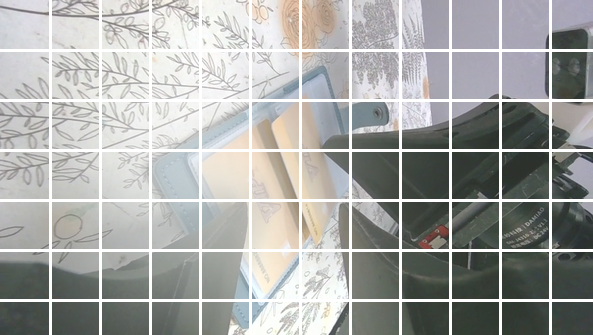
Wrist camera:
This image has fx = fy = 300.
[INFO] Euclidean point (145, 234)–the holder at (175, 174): 2.7 cm
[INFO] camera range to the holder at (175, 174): 12.7 cm
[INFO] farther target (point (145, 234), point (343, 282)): point (343, 282)
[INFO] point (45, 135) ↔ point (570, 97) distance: 26.2 cm
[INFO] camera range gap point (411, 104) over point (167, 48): 30.7 cm
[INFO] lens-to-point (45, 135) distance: 9.6 cm
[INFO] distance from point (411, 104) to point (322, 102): 26.7 cm
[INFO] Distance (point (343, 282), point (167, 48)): 22.6 cm
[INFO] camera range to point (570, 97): 18.0 cm
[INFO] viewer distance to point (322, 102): 21.9 cm
